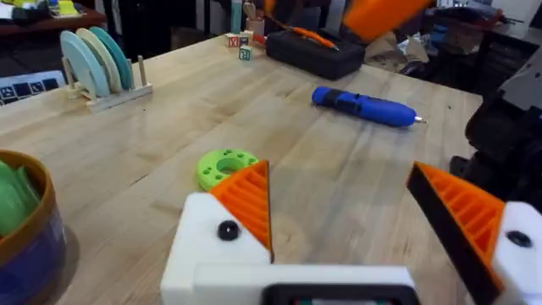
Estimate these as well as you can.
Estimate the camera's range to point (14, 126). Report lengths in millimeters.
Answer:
473 millimeters
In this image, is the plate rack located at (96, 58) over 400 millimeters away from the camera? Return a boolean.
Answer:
True
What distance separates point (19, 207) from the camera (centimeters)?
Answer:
25.7 centimeters
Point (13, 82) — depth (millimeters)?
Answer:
1256 millimeters
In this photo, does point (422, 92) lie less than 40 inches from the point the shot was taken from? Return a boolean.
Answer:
True
